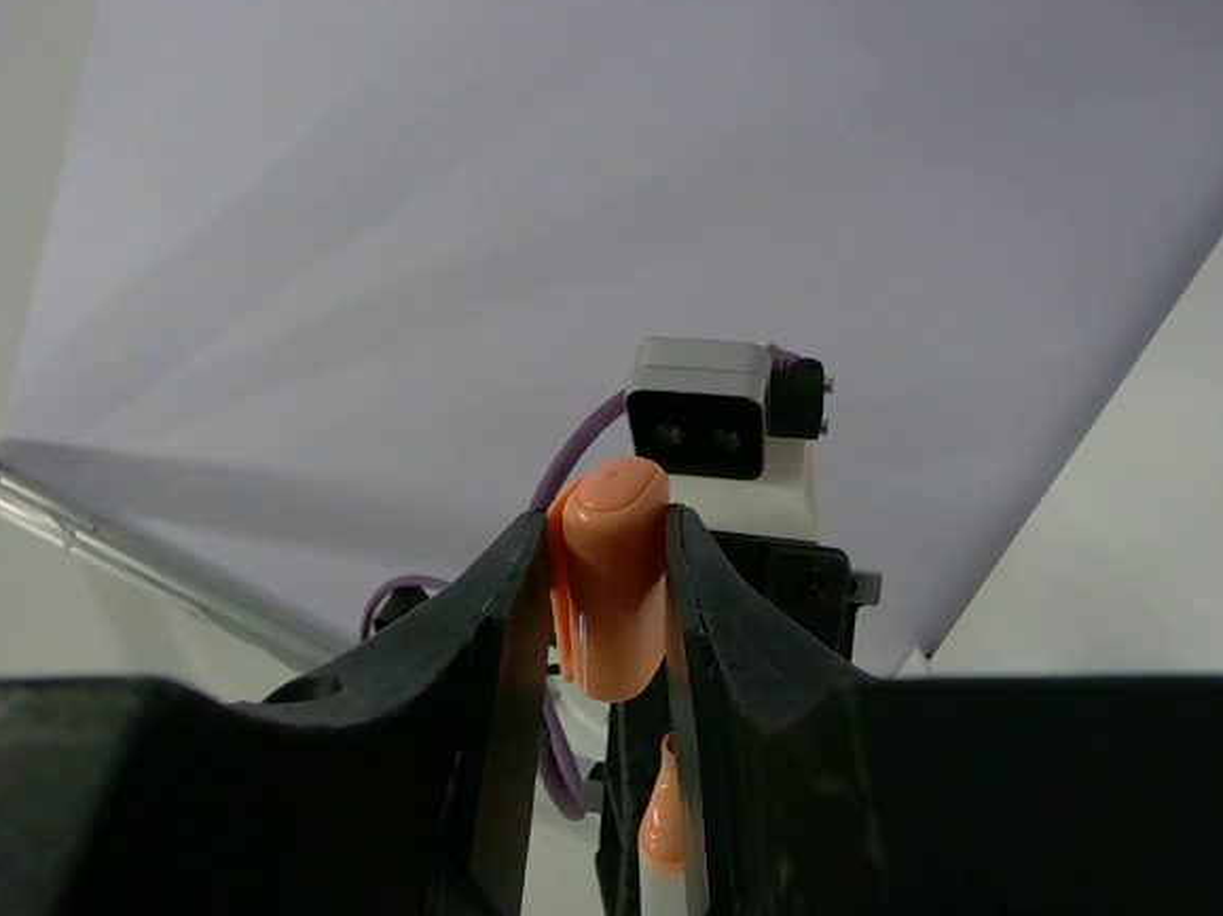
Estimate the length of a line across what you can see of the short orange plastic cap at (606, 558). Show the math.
Physical size ~ 4.3 cm
Edge pixels: (603, 701), (609, 462)
Apparent size = sqrt((609 - 603)**2 + (701 - 462)**2) = 239 px
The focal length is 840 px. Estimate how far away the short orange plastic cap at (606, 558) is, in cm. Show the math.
Distance from the camera = focal length * physical size / apparent size = 840 * 4.3 / 239 = 15.1 cm
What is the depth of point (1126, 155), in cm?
61.2
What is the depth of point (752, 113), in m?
0.64
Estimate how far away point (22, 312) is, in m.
0.77
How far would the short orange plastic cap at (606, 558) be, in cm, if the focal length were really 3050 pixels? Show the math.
Distance from the camera = focal length * physical size / apparent size = 3050 * 4.3 / 239 = 54.9 cm
